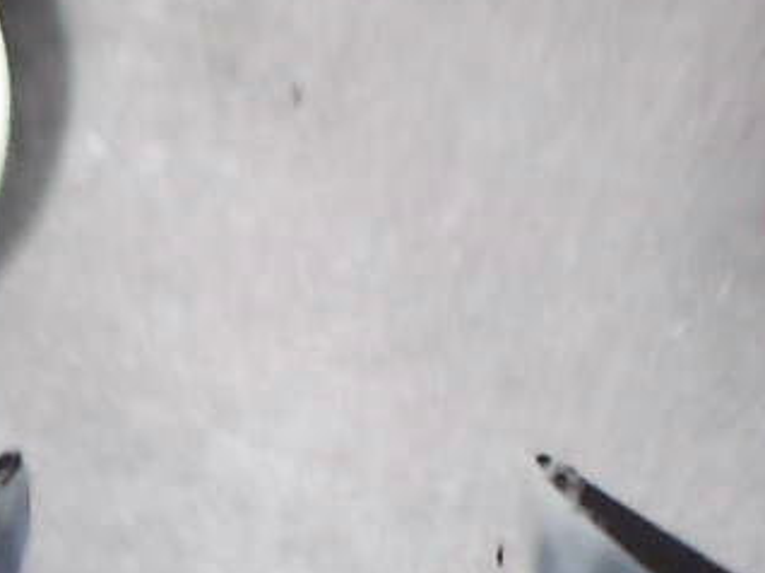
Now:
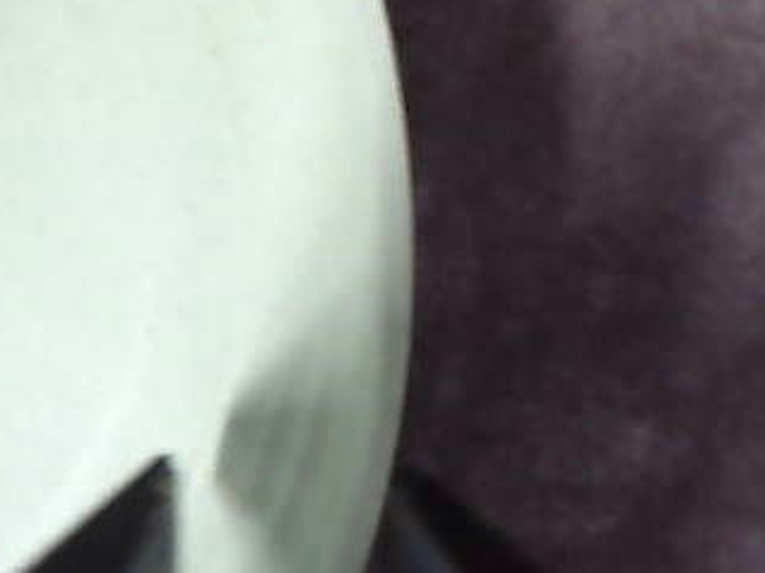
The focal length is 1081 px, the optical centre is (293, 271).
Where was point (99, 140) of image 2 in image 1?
out of view
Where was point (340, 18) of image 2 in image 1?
out of view
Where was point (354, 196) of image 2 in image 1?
out of view
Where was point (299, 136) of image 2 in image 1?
out of view
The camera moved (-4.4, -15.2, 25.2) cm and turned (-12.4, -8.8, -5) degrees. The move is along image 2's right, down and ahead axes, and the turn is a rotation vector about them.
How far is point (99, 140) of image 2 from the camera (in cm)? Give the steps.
In image 1: out of view, so can't triangulate
Depth by eye ≈ 14.0 cm
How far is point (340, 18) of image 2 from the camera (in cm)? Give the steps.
In image 1: out of view, so can't triangulate
Depth by eye ≈ 11.7 cm
